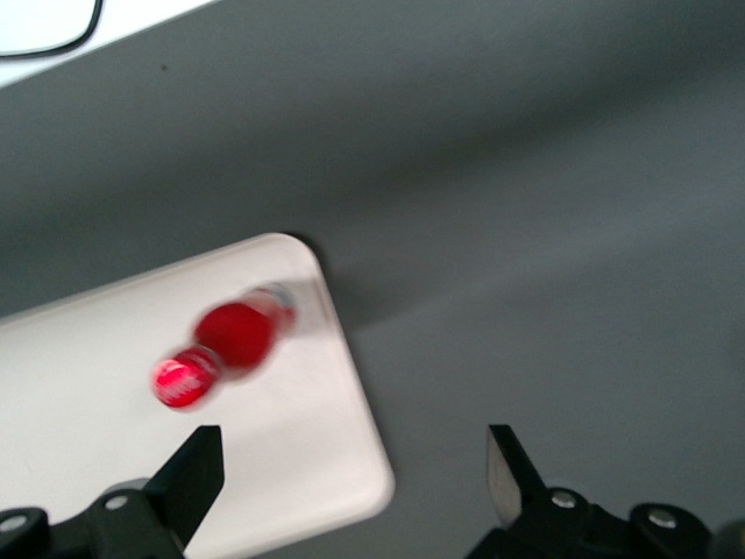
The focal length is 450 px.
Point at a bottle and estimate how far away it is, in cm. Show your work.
Location: (236, 334)
Opposite edges: (205, 314), (238, 376)
Span in the image = sqrt((238 - 205)^2 + (376 - 314)^2) = 70 px
Actual span: about 3.9 cm
Depth = focal length * actual span / span in the image = 450 * 3.9 / 70 = 25.1 cm
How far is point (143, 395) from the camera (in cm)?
38.3
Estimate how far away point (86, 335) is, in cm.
37.8
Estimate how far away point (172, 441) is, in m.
0.387
